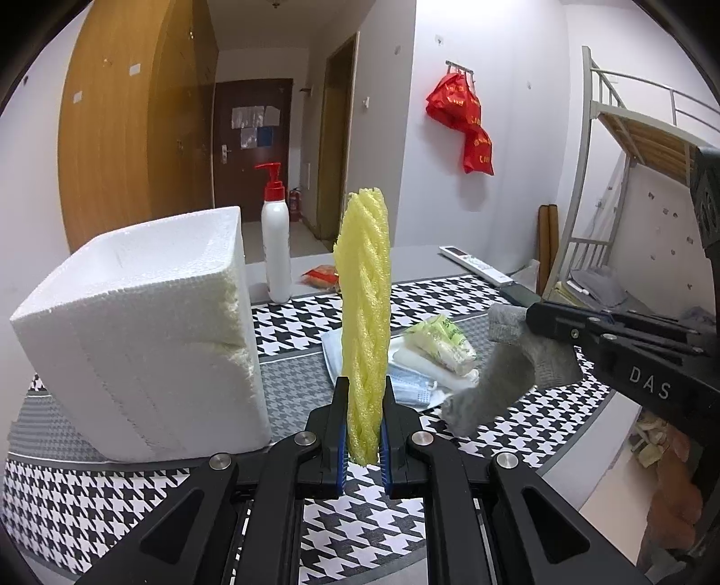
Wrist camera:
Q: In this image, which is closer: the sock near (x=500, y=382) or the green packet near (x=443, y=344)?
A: The nearer one is the sock.
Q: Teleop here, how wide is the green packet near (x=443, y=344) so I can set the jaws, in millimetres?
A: Looks like 48 millimetres.
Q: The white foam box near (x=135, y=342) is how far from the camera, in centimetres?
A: Around 11.2 centimetres.
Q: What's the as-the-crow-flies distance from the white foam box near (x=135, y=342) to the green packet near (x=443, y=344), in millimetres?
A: Around 271 millimetres, point to point.
